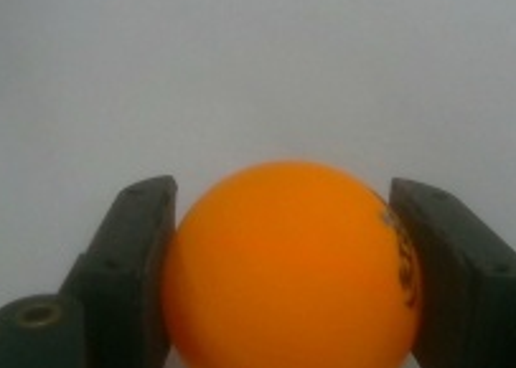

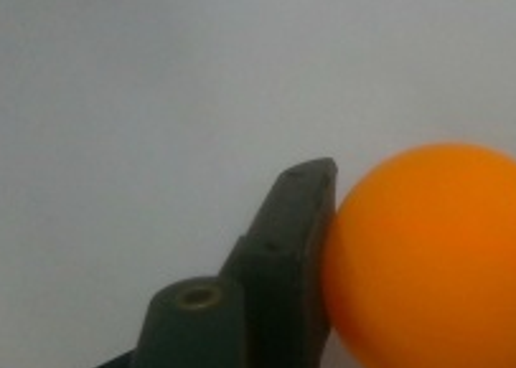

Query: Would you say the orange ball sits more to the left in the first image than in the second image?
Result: Yes
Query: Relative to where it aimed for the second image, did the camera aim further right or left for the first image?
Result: Right
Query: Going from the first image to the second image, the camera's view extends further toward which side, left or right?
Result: Left
